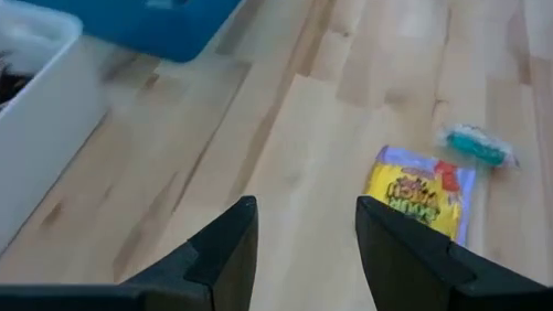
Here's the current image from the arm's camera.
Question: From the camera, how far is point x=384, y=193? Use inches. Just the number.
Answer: 10.5

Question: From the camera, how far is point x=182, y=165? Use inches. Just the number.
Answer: 11.4

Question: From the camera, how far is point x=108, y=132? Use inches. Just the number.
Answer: 12.0

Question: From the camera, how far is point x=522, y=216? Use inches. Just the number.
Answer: 10.6

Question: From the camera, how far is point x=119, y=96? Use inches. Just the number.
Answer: 12.9

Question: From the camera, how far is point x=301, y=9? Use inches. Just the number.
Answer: 15.8

